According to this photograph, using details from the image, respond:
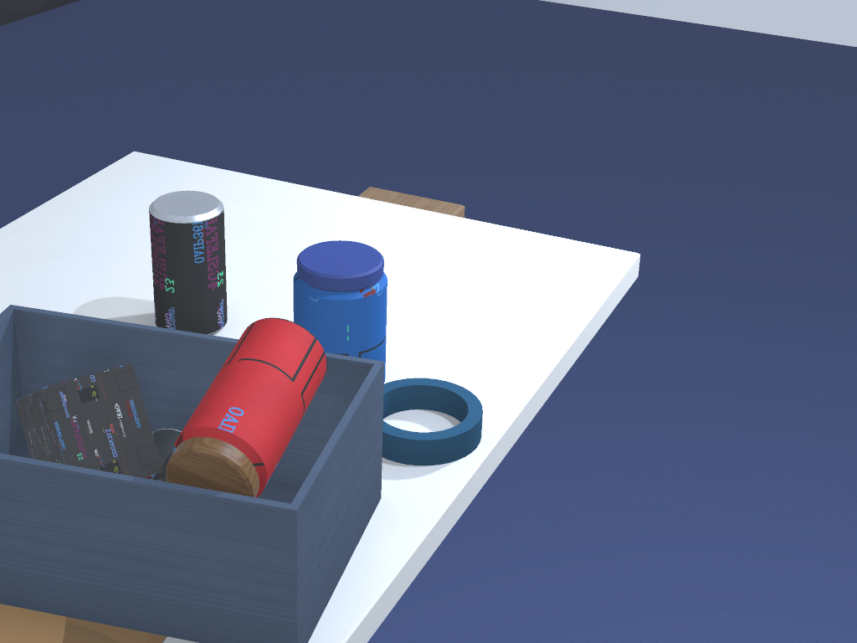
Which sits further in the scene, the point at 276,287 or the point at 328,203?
the point at 328,203

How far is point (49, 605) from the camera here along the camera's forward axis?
1.046 meters

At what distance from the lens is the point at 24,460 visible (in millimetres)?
998

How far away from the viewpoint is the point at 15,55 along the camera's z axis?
15.658 feet

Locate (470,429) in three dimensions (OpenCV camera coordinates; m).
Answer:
(0.034, 0.086, 1.235)

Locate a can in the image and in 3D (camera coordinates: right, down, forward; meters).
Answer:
(188,262), at (-0.212, -0.052, 1.364)

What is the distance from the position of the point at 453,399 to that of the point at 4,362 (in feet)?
1.193

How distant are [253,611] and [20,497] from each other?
0.170 metres

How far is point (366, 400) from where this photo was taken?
109.3 cm

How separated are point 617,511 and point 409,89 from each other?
2.228 meters

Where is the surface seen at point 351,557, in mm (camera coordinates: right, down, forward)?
(-56, 171, 1118)

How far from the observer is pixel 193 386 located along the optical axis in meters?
1.176

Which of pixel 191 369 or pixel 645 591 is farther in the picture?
pixel 645 591

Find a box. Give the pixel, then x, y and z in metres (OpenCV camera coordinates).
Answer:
(92,424), at (-0.231, 0.071, 1.059)

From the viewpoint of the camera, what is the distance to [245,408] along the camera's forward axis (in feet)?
3.305

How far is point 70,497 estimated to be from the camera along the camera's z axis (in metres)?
0.999

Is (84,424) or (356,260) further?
(356,260)

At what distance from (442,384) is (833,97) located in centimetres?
365.5

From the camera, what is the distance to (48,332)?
1187 mm
